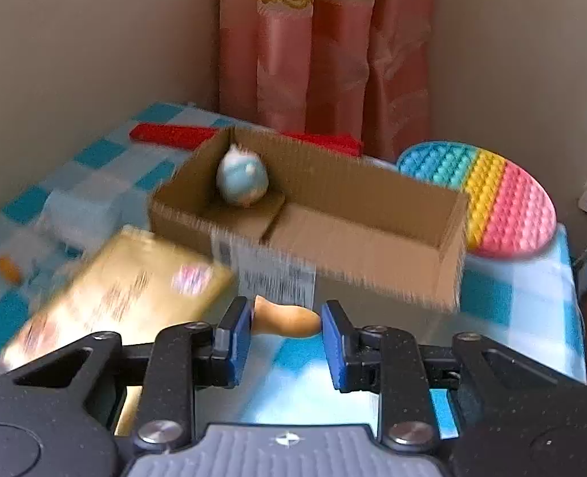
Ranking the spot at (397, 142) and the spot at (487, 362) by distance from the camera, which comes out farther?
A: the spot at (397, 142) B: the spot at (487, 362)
A
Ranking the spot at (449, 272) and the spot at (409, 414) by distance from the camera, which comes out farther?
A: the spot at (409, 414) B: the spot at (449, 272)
B
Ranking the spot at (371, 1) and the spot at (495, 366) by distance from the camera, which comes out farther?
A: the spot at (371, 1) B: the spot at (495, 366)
A
